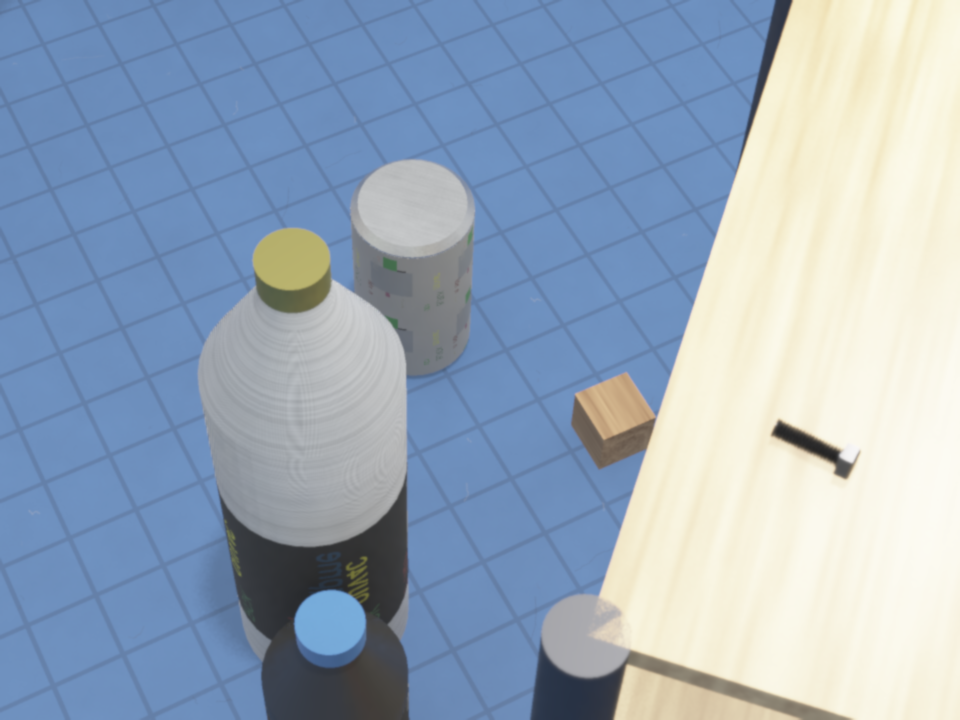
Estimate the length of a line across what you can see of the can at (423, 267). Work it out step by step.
Actual size ≈ 6.4 cm
Opposite edges: (353, 267), (472, 267)
Size in pixels = 472 − 353 = 119 px
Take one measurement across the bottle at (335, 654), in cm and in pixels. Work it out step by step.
Actual size ≈ 6.2 cm
Opposite edges: (265, 654), (405, 654)
Size in pixels = 405 − 265 = 140 px
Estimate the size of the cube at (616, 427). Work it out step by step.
Actual size ≈ 4.5 cm
Opposite edges: (597, 384), (629, 456)
Size in pixels = √((629 − 597)² + (456 − 384)²) = 79 px
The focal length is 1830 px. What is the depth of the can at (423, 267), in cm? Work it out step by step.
Depth = focal length × actual size ÷ size in pixels = 1830 × 6.4 ÷ 119 = 98.4 cm
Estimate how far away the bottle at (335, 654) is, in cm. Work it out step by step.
Depth = focal length × actual size ÷ size in pixels = 1830 × 6.2 ÷ 140 = 81.0 cm
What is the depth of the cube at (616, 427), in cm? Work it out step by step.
Depth = focal length × actual size ÷ size in pixels = 1830 × 4.5 ÷ 79 = 104.2 cm
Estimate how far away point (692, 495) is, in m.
0.412
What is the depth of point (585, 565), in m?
0.988
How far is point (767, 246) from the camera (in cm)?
45.1
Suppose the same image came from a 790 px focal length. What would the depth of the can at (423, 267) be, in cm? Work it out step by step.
Depth = focal length × actual size ÷ size in pixels = 790 × 6.4 ÷ 119 = 42.5 cm
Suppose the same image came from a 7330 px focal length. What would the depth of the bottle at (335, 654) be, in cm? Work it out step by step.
Depth = focal length × actual size ÷ size in pixels = 7330 × 6.2 ÷ 140 = 324.6 cm
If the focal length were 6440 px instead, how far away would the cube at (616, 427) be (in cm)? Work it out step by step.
Depth = focal length × actual size ÷ size in pixels = 6440 × 4.5 ÷ 79 = 366.8 cm
